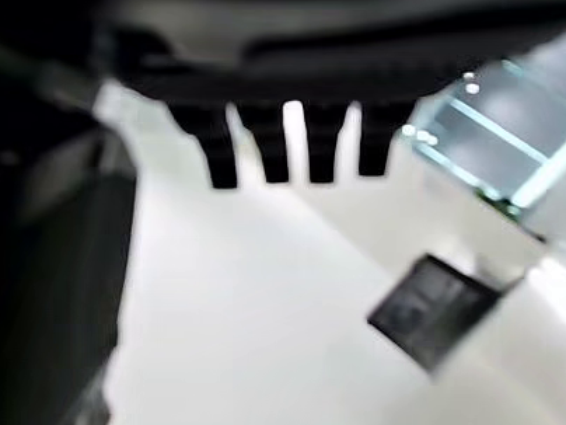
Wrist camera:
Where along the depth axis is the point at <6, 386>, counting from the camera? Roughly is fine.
about 7cm
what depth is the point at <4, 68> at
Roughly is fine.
about 6cm
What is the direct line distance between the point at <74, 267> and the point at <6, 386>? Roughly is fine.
about 2cm
